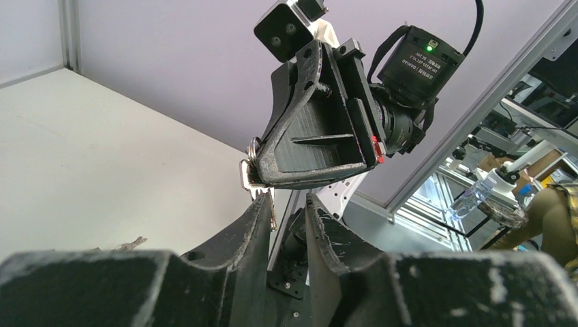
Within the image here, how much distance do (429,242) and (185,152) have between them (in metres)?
0.725

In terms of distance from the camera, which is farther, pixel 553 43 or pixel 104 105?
pixel 104 105

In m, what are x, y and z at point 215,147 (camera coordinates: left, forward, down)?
(0.205, 0.794, -0.047)

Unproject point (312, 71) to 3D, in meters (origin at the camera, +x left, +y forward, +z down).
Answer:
(-0.015, 0.203, -0.065)

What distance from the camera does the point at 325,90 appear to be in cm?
20.5

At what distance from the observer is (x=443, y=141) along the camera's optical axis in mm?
749

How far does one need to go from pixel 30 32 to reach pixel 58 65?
11.9 cm

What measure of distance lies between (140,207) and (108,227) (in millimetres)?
67

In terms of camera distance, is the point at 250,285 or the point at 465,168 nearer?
the point at 250,285

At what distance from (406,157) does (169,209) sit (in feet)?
1.995

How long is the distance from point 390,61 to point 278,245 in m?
0.471

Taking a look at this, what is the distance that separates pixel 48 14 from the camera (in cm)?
72.2

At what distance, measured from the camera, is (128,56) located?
0.804 m

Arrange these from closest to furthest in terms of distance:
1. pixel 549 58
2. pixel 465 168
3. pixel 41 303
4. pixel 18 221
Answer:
pixel 41 303 → pixel 18 221 → pixel 549 58 → pixel 465 168

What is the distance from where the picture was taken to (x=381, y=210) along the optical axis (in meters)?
0.873

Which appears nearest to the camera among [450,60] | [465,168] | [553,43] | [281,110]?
[281,110]

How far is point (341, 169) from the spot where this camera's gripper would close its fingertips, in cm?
5.2

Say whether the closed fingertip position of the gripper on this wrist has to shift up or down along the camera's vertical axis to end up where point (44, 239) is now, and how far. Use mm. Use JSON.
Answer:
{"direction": "down", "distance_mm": 102}

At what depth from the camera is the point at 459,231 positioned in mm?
961

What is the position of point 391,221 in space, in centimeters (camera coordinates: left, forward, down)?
(-29.5, 85.4, 16.5)

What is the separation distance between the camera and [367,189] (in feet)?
2.883

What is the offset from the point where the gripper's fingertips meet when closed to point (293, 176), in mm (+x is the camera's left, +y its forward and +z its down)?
(-3, 16, -11)

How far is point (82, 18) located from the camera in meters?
0.770

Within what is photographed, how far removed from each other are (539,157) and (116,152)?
1459mm

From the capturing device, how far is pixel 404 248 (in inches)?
30.91

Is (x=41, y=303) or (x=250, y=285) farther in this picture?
(x=250, y=285)

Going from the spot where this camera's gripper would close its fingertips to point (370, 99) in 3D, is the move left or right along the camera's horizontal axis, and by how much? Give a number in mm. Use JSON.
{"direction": "right", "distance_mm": 60}
